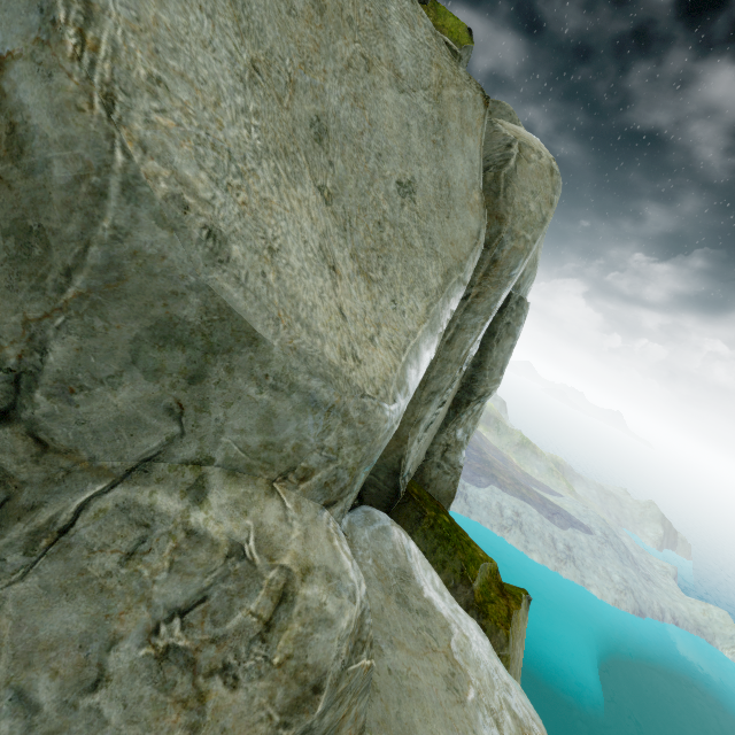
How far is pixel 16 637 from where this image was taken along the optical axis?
111cm

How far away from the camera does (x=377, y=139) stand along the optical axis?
8.25 ft

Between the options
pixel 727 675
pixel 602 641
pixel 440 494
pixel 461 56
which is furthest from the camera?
pixel 727 675

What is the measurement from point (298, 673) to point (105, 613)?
663mm

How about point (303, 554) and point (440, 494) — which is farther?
point (440, 494)

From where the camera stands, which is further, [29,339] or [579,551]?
[579,551]

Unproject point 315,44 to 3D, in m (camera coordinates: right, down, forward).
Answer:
(-0.29, -1.77, 2.01)

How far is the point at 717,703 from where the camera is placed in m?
43.8

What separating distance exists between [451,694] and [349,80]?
161 inches

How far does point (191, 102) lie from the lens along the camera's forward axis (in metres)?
1.19

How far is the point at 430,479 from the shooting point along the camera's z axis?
330 inches

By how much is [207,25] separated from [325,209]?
83 cm

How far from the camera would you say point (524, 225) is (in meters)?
5.17

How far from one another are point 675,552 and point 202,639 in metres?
106

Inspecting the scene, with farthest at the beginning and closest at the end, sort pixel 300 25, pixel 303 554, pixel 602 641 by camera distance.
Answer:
pixel 602 641 → pixel 300 25 → pixel 303 554

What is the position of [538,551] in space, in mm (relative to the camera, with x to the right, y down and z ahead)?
(21071, 22774, 45406)

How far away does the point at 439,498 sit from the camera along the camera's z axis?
855 centimetres

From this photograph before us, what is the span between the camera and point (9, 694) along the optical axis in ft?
3.57

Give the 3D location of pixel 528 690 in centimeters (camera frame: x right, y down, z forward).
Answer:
(1469, 2944, 3347)

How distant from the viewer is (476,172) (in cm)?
355

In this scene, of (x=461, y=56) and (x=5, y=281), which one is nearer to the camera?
(x=5, y=281)

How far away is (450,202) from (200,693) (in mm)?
3514

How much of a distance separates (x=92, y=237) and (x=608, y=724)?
194 feet
